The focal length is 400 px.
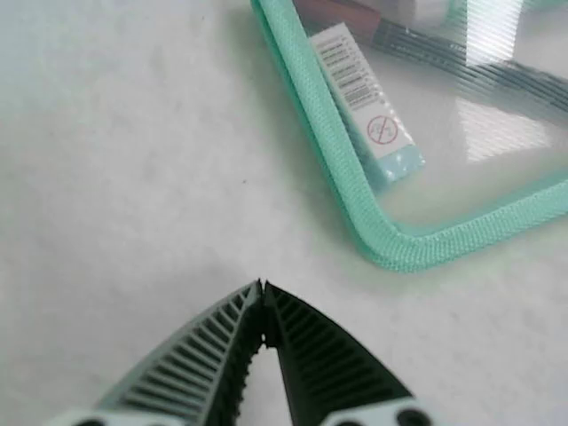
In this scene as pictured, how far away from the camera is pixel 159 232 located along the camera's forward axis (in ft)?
0.59

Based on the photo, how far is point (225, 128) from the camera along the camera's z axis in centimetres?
19.1

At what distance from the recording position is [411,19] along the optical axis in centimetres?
21.1

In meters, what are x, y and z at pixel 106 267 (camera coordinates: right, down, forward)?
(-0.078, 0.023, 0.176)

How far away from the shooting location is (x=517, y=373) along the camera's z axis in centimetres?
17.7

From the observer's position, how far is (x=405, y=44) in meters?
0.21

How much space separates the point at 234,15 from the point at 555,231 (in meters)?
0.19

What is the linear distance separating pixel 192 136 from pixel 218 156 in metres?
0.02

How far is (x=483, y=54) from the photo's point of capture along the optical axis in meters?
0.21

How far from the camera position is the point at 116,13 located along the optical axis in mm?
198

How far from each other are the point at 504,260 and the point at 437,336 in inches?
1.87

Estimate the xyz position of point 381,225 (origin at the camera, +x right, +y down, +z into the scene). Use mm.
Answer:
(43, 5, 178)

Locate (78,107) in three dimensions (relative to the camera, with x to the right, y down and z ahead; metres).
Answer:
(-0.096, -0.050, 0.189)

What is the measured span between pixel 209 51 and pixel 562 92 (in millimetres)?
181

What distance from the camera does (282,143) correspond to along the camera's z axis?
0.19m

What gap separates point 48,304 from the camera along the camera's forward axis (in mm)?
172

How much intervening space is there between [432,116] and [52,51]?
18.9cm

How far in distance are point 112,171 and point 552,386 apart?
8.63 inches
